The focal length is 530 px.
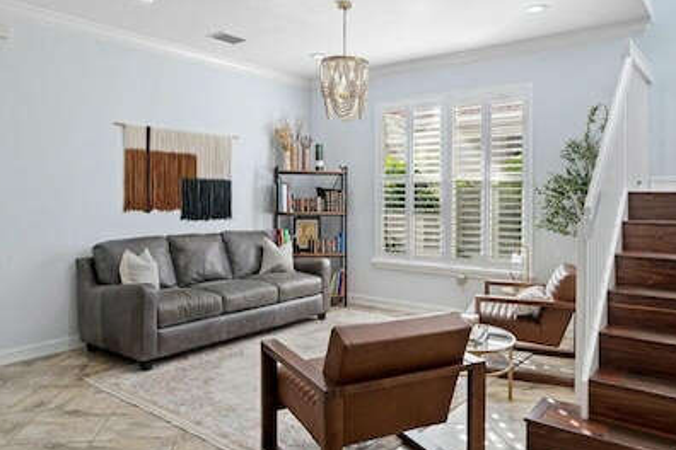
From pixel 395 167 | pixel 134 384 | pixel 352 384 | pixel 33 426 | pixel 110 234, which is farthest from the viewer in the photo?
pixel 395 167

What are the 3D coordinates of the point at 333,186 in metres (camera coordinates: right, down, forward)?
(-0.06, -0.49, 6.57)

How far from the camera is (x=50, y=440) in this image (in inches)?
115

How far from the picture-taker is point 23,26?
4078 millimetres

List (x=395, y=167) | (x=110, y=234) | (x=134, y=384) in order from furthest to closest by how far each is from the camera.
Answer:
1. (x=395, y=167)
2. (x=110, y=234)
3. (x=134, y=384)

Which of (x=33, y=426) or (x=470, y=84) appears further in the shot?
(x=470, y=84)

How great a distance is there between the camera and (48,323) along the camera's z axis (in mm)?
4362

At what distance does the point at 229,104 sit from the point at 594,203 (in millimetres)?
4114

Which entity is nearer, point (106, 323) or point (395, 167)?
point (106, 323)

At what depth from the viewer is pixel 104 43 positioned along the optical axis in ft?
15.1

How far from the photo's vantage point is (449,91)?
5.60 metres

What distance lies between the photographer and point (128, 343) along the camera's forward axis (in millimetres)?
4027

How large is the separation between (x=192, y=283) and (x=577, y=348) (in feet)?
11.0

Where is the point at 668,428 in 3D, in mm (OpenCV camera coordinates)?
(1559, 959, 2604)

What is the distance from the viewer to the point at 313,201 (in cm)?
634

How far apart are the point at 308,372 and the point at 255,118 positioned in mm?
4301

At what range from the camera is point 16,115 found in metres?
4.08

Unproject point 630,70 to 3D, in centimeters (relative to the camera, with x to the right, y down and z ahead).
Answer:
(190, -101, 344)

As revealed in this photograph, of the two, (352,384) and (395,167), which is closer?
(352,384)

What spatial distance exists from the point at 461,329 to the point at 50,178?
3612 mm

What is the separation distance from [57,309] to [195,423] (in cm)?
202

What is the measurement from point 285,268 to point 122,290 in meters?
1.88

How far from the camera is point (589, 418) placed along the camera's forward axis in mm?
2803
